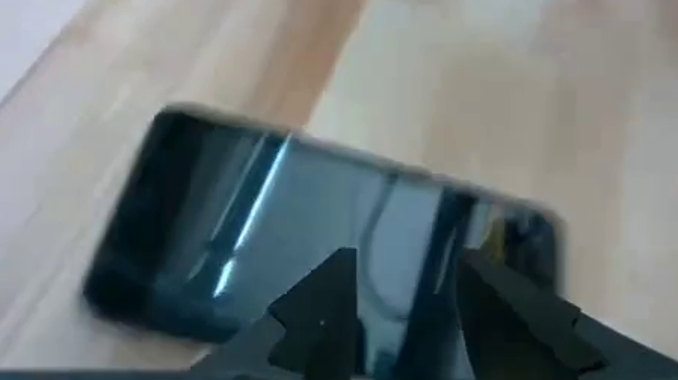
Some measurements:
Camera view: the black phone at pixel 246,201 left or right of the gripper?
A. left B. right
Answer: A. left
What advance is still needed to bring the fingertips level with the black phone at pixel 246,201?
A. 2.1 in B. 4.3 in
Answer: A. 2.1 in
